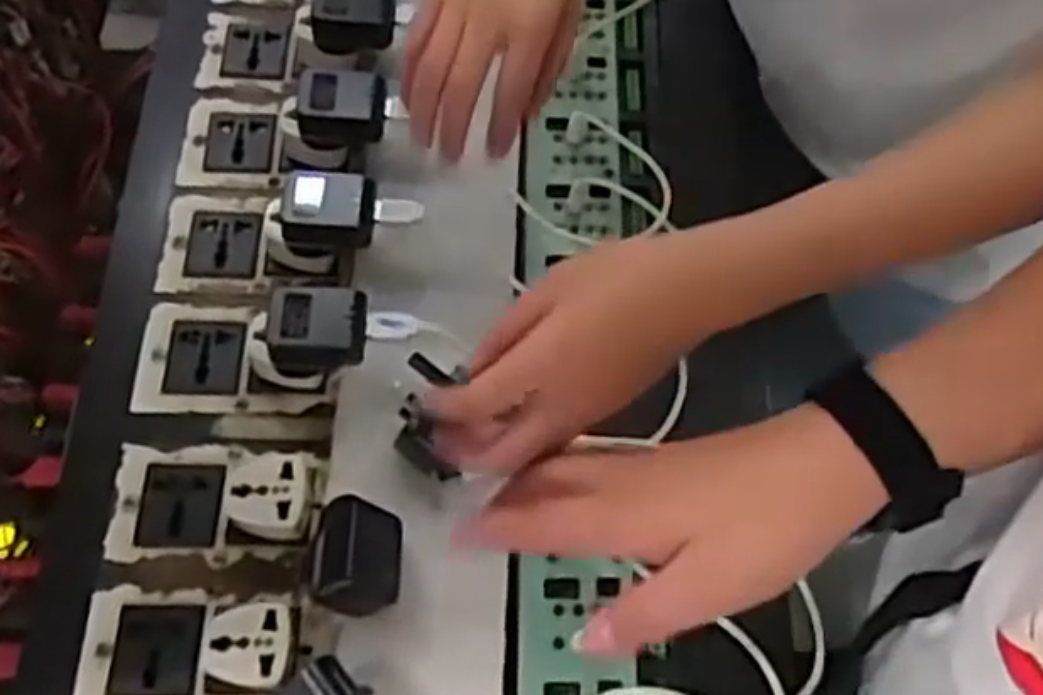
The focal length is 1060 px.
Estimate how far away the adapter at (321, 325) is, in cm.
54.7
